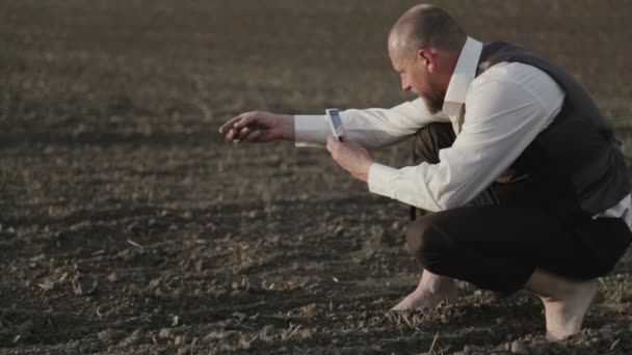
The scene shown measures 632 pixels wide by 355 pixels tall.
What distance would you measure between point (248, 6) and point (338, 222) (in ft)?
39.9

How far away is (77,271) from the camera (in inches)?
206

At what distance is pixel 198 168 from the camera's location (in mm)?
7926

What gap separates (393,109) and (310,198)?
236 centimetres

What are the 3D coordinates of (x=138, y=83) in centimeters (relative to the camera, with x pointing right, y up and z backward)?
(-207, 110, -1163)

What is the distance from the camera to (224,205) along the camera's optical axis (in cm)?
671

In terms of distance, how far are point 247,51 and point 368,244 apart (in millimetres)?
8965

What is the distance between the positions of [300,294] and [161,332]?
99 cm

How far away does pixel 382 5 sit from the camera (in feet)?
58.9

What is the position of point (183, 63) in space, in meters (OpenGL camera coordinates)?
(-1.76, 1.51, -13.25)

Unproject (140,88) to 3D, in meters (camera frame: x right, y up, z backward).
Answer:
(-1.98, 1.01, -11.29)

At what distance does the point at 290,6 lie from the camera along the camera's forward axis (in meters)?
18.1

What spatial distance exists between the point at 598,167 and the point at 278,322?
1589mm

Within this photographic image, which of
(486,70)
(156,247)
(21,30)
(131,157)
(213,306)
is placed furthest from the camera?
(21,30)

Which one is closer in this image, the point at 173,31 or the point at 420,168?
the point at 420,168

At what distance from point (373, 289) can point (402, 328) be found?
0.78 meters

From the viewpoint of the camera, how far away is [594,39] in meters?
15.2

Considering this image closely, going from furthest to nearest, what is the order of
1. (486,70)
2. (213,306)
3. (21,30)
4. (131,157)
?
(21,30)
(131,157)
(213,306)
(486,70)

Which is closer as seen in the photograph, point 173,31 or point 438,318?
point 438,318

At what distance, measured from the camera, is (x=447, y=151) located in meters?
3.84

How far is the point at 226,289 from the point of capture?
4980 millimetres

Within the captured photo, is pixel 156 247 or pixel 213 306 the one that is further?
pixel 156 247

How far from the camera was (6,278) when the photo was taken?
518 cm
